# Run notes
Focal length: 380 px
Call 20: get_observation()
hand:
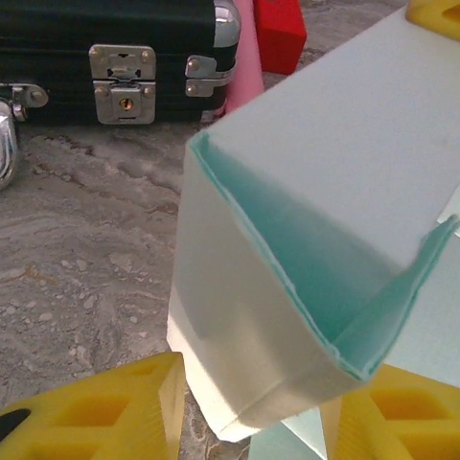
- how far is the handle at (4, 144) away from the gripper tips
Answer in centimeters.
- around 13.5cm
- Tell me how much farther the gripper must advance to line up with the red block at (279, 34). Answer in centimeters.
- around 19.3cm
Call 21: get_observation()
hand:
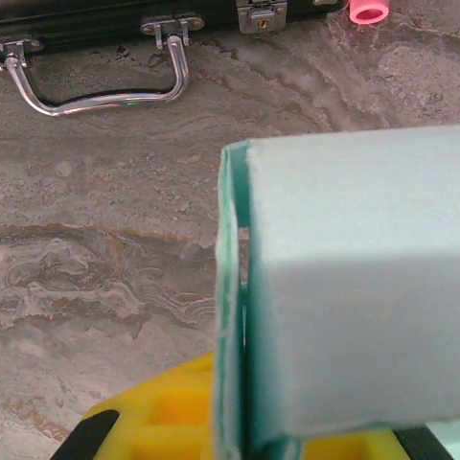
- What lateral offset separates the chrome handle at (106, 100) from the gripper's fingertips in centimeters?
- 8.7cm left
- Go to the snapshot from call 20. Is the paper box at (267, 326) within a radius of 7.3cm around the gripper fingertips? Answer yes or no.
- yes
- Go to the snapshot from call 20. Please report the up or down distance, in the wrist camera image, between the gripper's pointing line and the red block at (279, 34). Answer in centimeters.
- 8.2cm up
